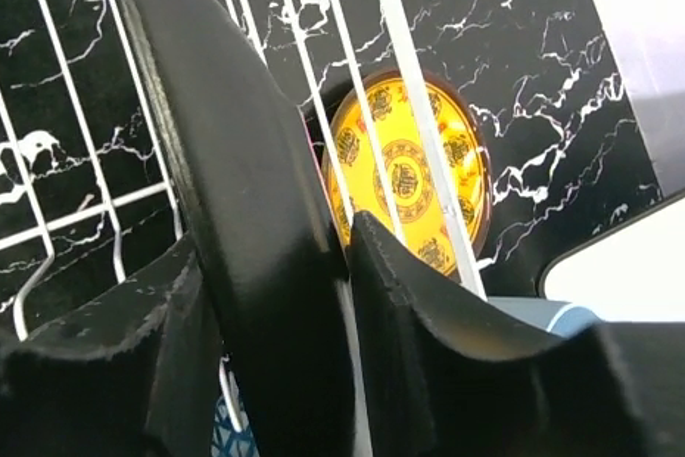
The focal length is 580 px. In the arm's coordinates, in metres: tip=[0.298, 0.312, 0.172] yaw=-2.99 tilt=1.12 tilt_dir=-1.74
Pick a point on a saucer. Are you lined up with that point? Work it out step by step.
Saucer: at (218, 157)
Where the gripper would land if it went straight down: (289, 221)
Offset right in the image ≈ -0.030 m
Offset up in the image ≈ 0.013 m
Image right, in the arm's axes = (cos(yaw), sin(yaw)) = (cos(-2.99), sin(-2.99)) = (-0.989, -0.151)
Image up, in the arm's axes = (-sin(yaw), cos(yaw)) = (0.151, -0.989)
Move = offset right × image right + offset up × image up = -0.030 × (-0.989, -0.151) + 0.013 × (0.151, -0.989) = (0.032, -0.008) m
Target = tip + move = (0.298, 0.312) + (0.032, -0.008) = (0.330, 0.304) m
Distance to move = √(0.032² + (-0.008)²) = 0.033 m
Lined up (within 0.02 m)? 0.033 ≥ 0.02, so no
